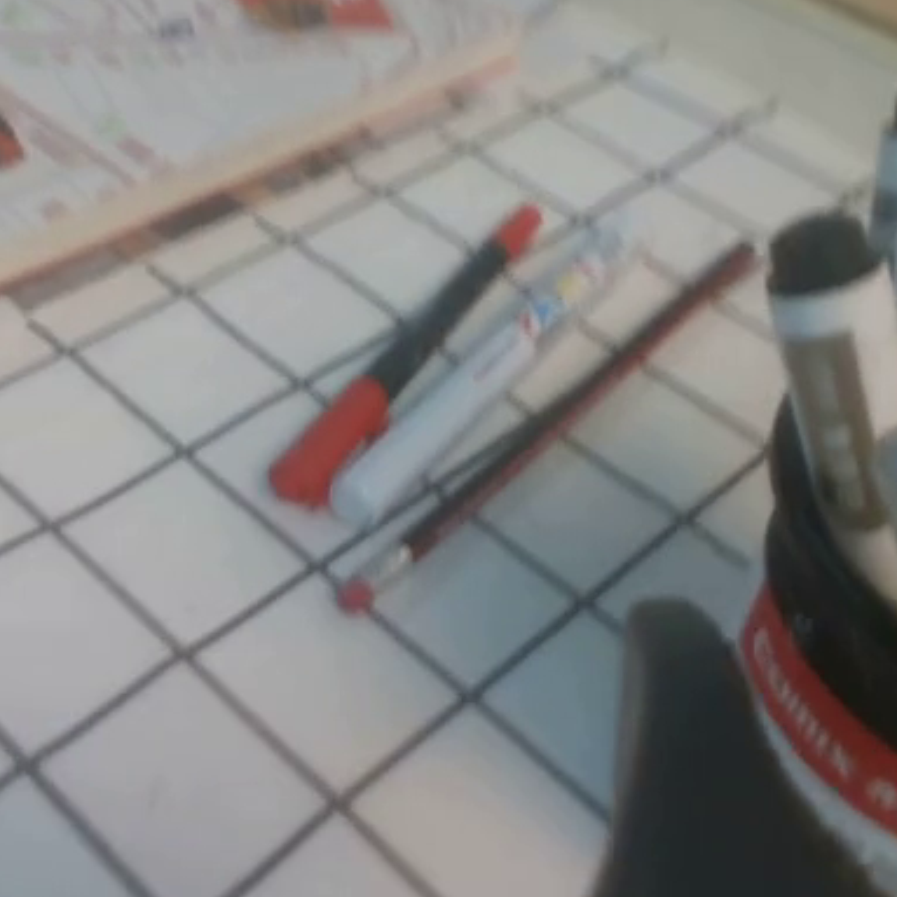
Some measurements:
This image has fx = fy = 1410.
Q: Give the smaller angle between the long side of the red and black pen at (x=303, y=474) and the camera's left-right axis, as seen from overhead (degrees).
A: 62
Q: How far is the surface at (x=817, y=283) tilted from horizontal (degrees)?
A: 56
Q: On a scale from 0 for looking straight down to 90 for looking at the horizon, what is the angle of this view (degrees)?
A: 46
